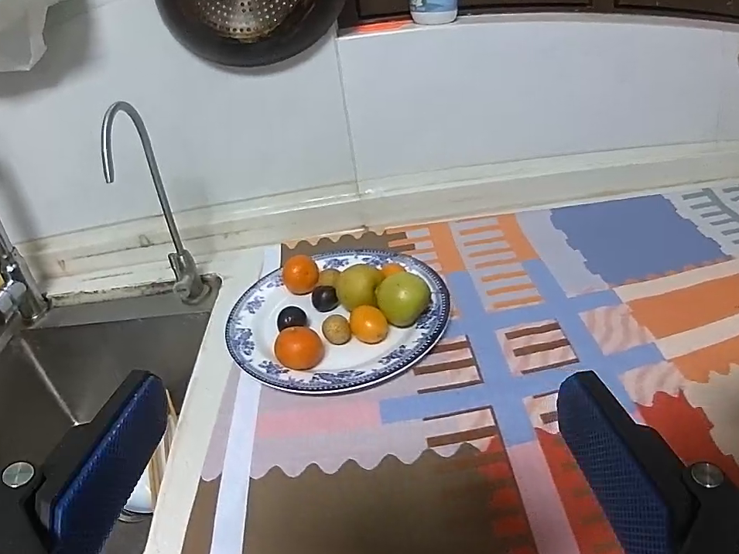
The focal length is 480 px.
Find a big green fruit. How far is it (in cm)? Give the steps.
Position in the image: (403, 299)
Edges: (383, 279), (421, 315)
Size in pixels = √((421 − 383)² + (315 − 279)²) = 52 px
True size ≈ 4.7 cm
Distance from the camera = focal length × true size ÷ size in pixels = 480 × 4.7 ÷ 52 = 43.4 cm
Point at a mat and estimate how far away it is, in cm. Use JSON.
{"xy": [368, 550], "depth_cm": 25.1}
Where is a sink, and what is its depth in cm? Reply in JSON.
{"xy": [5, 395], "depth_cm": 42.7}
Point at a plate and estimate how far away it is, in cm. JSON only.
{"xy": [256, 326], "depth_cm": 45.9}
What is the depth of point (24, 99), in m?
0.514
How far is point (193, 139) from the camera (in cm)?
56.8
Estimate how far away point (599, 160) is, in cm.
60.6
